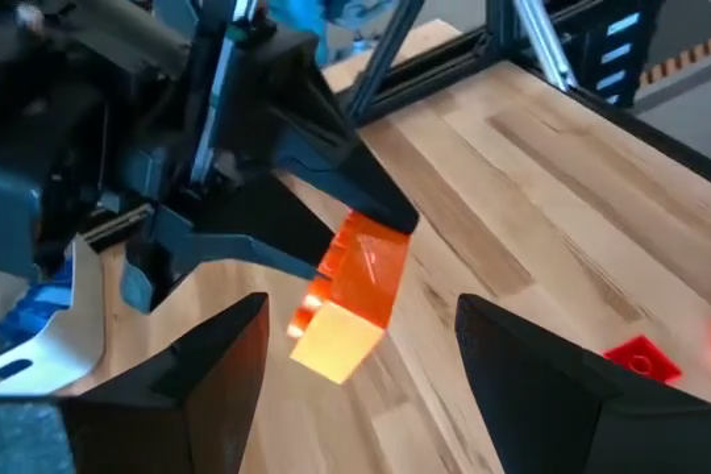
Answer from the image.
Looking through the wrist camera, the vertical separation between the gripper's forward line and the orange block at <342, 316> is 4 mm down.
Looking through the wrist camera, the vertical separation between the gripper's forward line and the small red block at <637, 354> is 110 mm down.
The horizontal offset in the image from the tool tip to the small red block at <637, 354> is 191 mm right.
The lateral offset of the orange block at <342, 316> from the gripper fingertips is 7 mm left.
